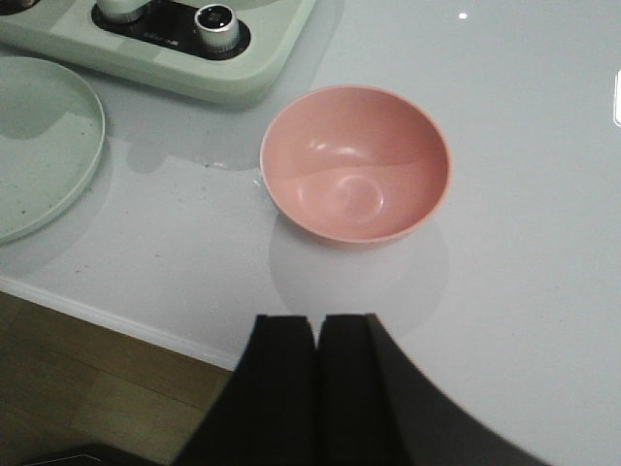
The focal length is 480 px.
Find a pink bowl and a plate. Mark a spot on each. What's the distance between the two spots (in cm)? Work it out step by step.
Pink bowl: pixel (356, 164), depth ~ 38.9 cm
Plate: pixel (52, 120), depth ~ 40.9 cm
Offset across the image ~ 25.9 cm
Depth offset = 40.9 - 38.9 = 2.0 cm
Distance = sqrt(offset across the image**2 + depth offset**2) = sqrt(25.9**2 + 2.0**2) = 26.0 cm
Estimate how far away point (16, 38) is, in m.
0.408
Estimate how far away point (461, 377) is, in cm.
32.4
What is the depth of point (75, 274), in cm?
35.0
